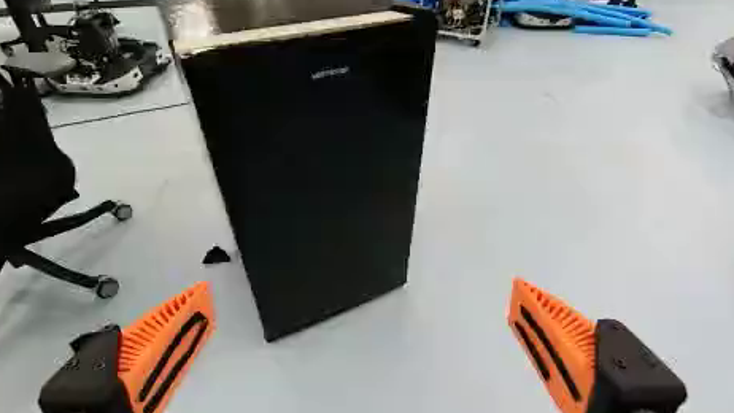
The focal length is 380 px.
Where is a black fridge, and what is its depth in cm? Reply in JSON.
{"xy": [309, 73], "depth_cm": 64.5}
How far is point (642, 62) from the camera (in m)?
2.719
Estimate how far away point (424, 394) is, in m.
0.964
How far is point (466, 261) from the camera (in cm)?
129.9
